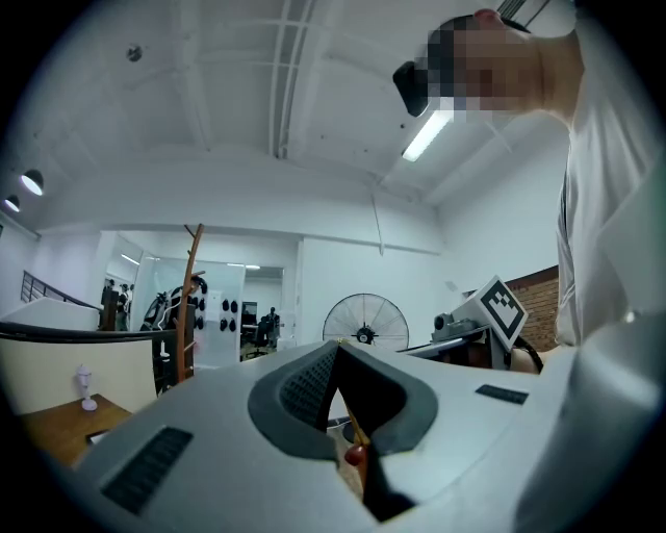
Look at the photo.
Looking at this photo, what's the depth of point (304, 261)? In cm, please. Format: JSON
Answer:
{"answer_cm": 175.9}
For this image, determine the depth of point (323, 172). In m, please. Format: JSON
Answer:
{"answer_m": 2.189}
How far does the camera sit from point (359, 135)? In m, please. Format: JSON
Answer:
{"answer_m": 1.814}
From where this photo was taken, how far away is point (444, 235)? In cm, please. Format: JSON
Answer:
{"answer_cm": 254.1}
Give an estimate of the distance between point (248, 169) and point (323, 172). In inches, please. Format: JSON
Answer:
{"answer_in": 43.2}
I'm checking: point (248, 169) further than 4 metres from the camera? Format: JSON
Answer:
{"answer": false}
